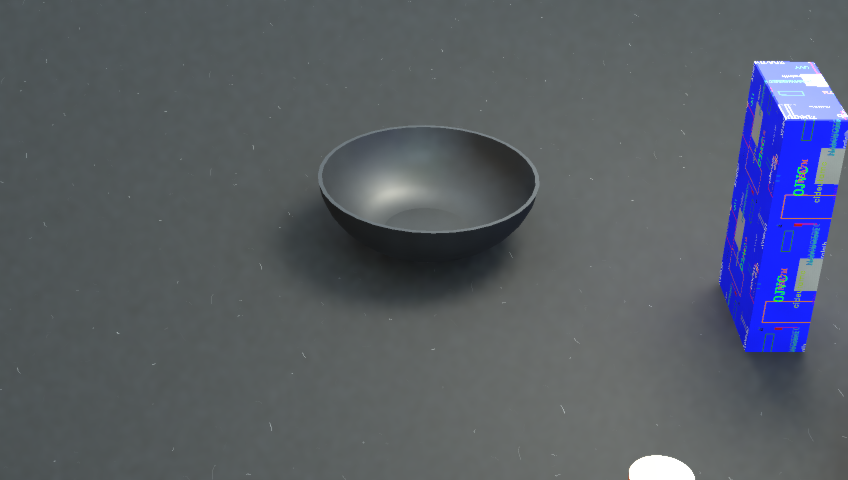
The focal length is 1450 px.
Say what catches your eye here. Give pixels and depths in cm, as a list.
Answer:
- box [782, 204]: 92.2 cm

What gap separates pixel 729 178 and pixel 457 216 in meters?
0.238

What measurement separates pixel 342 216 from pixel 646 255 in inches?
9.13

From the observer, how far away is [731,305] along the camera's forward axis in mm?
1019

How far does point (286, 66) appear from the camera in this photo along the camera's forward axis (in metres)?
1.352

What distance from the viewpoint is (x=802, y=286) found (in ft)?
3.135

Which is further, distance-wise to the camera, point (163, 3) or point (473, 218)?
point (163, 3)

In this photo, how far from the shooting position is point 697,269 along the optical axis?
1070 millimetres

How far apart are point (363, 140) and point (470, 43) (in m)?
0.316

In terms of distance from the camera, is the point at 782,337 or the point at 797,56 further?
the point at 797,56

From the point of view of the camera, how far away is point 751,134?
96.9 cm

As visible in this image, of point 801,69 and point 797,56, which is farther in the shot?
point 797,56

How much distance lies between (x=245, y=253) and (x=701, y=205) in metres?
0.363

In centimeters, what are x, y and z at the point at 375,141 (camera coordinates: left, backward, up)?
(3.8, -113.5, 7.7)

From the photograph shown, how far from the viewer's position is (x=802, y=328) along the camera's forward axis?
0.973m

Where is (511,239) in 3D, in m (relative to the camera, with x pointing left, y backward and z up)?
(-0.066, -1.099, 0.000)

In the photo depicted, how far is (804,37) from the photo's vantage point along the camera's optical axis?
144.3 cm

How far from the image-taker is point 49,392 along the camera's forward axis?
924 mm
